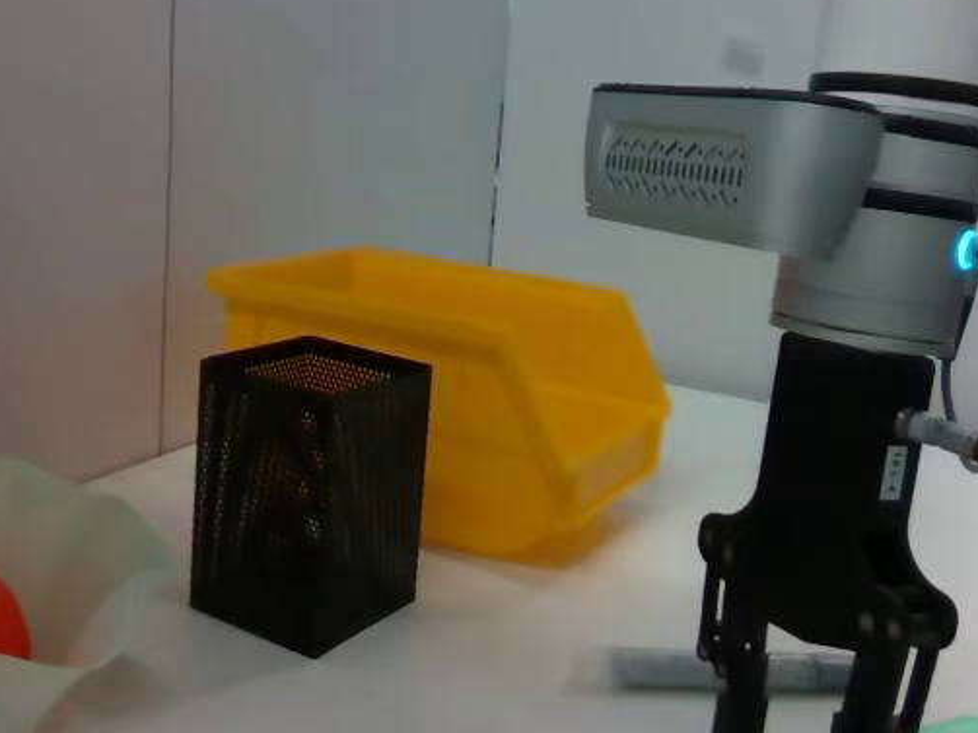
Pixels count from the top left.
**Before I do anything, I need to know how wide the pen holder located at [312, 422] is.
[1] 96 mm
[2] 65 mm**
[1]

**how big is the pen holder located at [312, 422] lengthwise
[1] 262 mm
[2] 140 mm**
[2]

